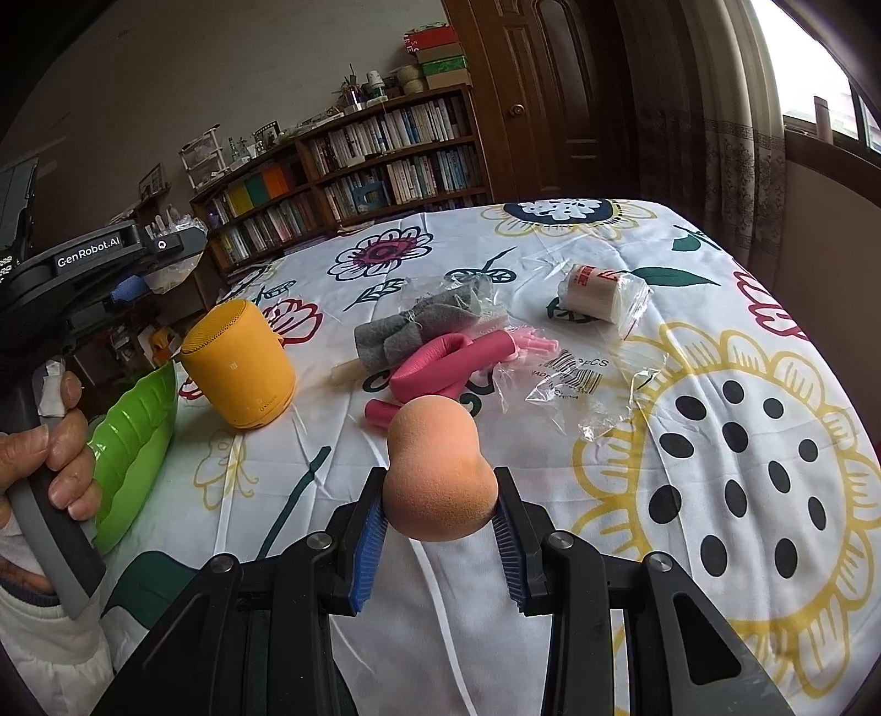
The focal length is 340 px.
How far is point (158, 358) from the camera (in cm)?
202.4
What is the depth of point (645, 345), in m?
0.20
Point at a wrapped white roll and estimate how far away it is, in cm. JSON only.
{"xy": [598, 289], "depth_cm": 20.8}
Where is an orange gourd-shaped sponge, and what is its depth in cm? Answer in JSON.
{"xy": [435, 468], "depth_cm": 9.9}
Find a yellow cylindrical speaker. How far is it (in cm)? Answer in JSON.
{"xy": [240, 364], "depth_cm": 19.4}
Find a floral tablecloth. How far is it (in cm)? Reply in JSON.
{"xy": [716, 496], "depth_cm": 12.0}
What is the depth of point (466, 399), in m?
0.20
